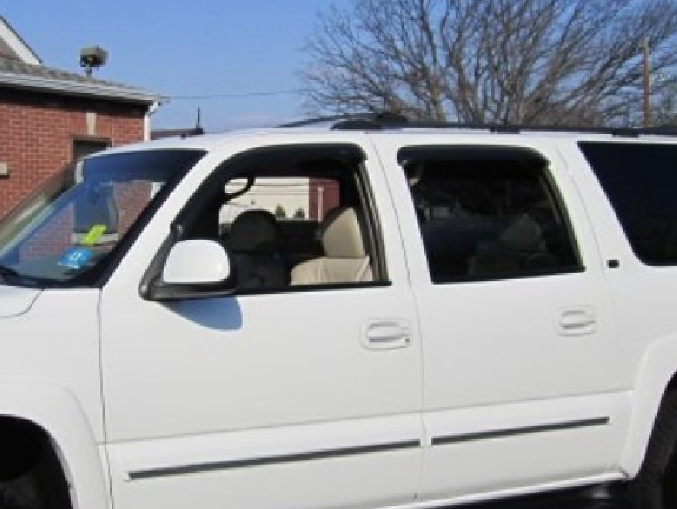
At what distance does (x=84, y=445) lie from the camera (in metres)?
3.44

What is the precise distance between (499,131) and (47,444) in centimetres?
230

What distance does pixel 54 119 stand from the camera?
1417cm

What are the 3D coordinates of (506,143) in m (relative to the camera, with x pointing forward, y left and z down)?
(4.68, -0.69, -0.46)

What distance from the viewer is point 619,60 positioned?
129ft

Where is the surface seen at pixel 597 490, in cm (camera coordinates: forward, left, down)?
(459, -106, 97)

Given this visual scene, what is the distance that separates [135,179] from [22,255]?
54 cm

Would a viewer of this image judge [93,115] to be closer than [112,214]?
No

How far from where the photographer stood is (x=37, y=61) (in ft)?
58.0

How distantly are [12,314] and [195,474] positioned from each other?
32.2 inches

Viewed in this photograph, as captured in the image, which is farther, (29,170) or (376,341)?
(29,170)

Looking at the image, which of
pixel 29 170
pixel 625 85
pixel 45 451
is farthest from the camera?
pixel 625 85

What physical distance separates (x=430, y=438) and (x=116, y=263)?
135cm

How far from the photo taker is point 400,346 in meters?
4.04

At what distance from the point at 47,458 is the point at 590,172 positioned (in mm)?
2614

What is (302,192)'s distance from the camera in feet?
16.6

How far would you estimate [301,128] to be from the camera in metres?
4.37

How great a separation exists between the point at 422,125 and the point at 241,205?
82cm

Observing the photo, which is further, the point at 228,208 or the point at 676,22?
the point at 676,22

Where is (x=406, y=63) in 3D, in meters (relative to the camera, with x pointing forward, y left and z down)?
(39.63, -2.35, -6.83)

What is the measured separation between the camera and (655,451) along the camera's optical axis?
476 cm

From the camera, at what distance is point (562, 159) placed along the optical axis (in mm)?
4774

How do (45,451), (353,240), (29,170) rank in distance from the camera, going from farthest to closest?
1. (29,170)
2. (353,240)
3. (45,451)
